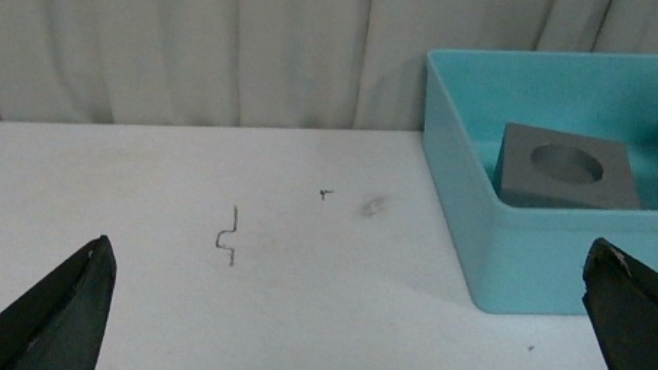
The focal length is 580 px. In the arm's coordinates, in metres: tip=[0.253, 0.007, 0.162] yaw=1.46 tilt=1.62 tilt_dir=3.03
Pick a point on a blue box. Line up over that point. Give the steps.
Blue box: at (502, 247)
Where the gripper would land: below the picture
Gap right in the picture: about 0.138 m
Gap up in the picture: about 0.212 m
Picture right, in the arm's axes = (cos(yaw), sin(yaw)) = (cos(1.46), sin(1.46)) = (0.111, 0.994)
Picture up, in the arm's axes = (-sin(yaw), cos(yaw)) = (-0.994, 0.111)
Move = gap right * picture right + gap up * picture up = 0.138 * (0.111, 0.994) + 0.212 * (-0.994, 0.111) = (-0.195, 0.161) m
New position = tip + move = (0.253, 0.007) + (-0.195, 0.161) = (0.058, 0.168) m
Distance to move = sqrt((-0.195)^2 + 0.161^2) = 0.253 m
Already lined up (within 0.02 m)? 0.253 >= 0.02, so no
